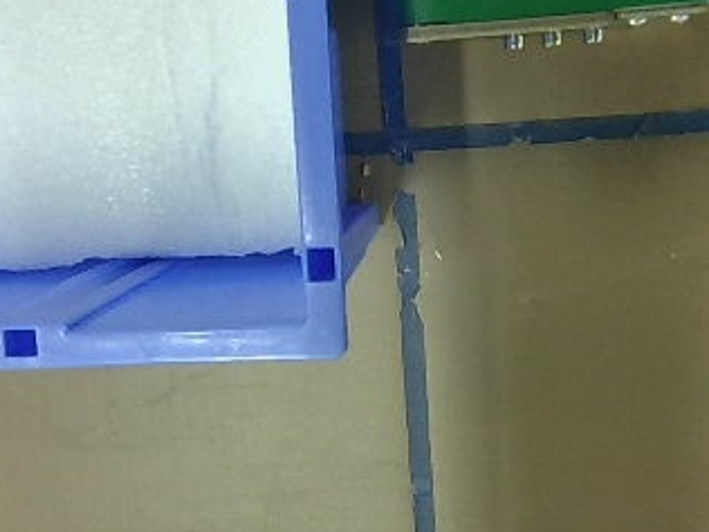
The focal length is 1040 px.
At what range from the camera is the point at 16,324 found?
0.332 meters

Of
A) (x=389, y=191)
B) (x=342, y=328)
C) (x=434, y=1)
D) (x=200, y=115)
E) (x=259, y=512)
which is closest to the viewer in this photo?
(x=342, y=328)

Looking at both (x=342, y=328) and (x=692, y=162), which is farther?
(x=692, y=162)

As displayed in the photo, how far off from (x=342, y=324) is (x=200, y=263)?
122 mm

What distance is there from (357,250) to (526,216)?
9.3cm

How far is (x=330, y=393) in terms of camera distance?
467mm

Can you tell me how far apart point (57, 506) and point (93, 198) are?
0.153 m

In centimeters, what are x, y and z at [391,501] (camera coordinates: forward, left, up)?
(47.2, -1.7, -10.7)

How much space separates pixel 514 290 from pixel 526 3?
0.138m

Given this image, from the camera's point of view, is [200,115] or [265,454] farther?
[265,454]

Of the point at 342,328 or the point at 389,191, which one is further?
the point at 389,191

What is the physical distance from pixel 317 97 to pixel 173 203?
0.132 m

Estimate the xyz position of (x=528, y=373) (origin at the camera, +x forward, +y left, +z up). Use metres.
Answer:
(0.457, -0.077, -0.048)

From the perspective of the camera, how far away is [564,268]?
1.471 feet

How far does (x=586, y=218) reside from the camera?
1.457 ft

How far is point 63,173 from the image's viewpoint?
0.427 meters

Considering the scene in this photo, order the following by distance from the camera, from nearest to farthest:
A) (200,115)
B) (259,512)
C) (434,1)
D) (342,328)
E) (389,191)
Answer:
(342,328) → (434,1) → (200,115) → (389,191) → (259,512)

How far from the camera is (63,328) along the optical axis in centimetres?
32.8

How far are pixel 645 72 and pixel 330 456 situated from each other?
8.57 inches

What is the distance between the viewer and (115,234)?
429mm

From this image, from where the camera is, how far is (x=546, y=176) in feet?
1.453

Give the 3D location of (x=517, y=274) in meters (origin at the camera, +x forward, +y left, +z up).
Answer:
(0.451, -0.071, -0.004)

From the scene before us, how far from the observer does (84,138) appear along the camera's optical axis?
424 mm
